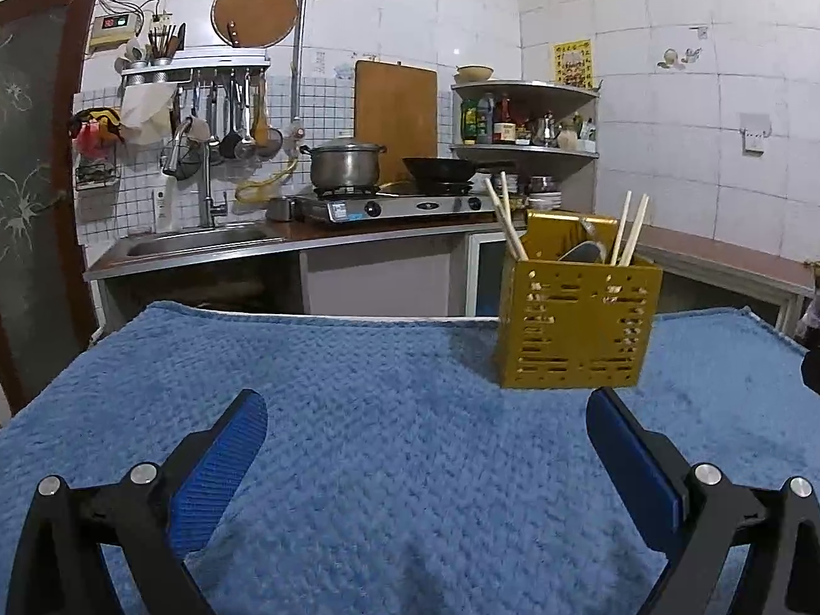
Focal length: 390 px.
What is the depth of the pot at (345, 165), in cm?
133.6
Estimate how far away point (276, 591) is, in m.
0.153
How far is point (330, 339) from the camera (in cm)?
46.2
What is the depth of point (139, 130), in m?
1.008
